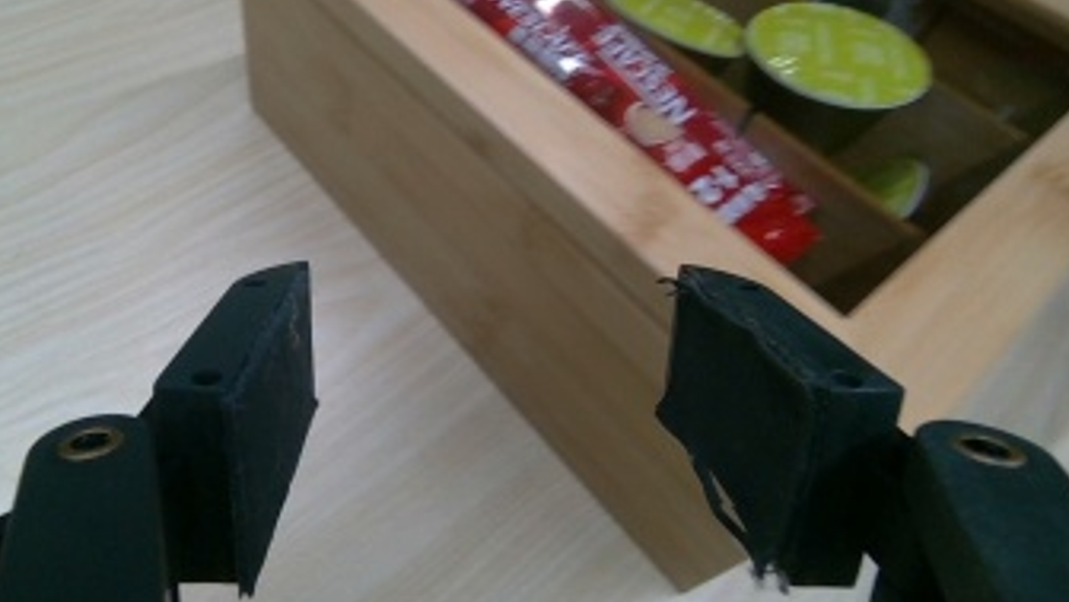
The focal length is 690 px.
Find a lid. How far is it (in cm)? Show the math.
Location: (831, 52)
Opposite edges: (747, 25), (928, 85)
Size in the image = sqrt((928 - 747)**2 + (85 - 25)**2) = 191 px
Actual size ~ 5.4 cm
Distance = focal length * actual size / size in the image = 690 * 5.4 / 191 = 19.5 cm
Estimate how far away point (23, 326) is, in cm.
21.0
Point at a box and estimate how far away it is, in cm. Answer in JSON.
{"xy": [526, 221], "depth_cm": 16.7}
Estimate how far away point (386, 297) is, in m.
0.23
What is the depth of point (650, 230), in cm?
14.6
